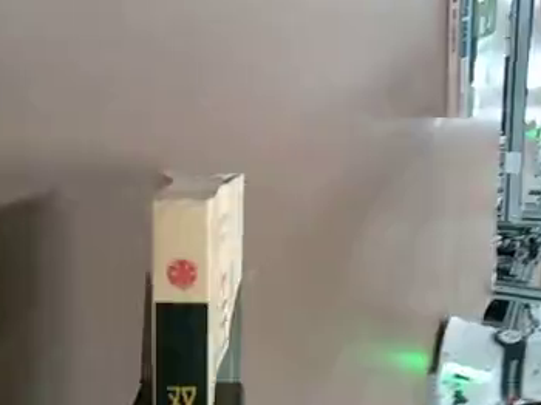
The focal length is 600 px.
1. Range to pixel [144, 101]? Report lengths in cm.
33.1 cm
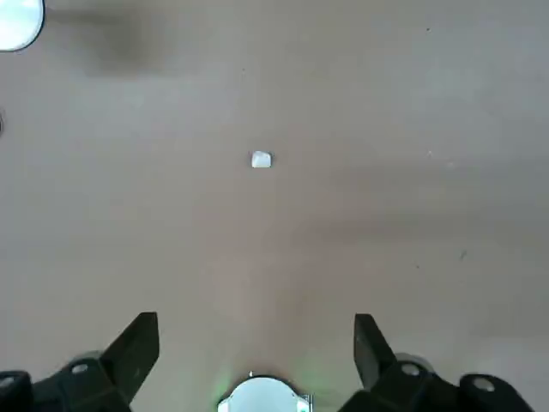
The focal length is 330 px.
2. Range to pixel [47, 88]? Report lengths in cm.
54.7 cm
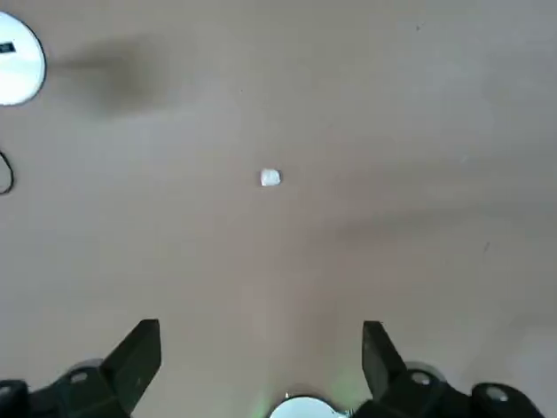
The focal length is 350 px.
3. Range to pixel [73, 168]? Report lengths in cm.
59.6 cm
